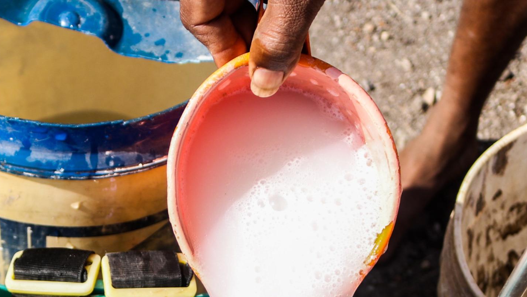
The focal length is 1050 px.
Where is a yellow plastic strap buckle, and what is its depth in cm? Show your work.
Location: (54, 284)
Edges: (4, 284), (97, 278)
Size in the image = sqrt((97 - 4)^2 + (284 - 278)^2) = 93 px
Actual size ≈ 6.0 cm
Depth = focal length * actual size / size in the image = 1050 * 6.0 / 93 = 67.7 cm
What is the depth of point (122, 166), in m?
0.689
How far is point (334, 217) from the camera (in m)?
0.609
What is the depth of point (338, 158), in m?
0.616
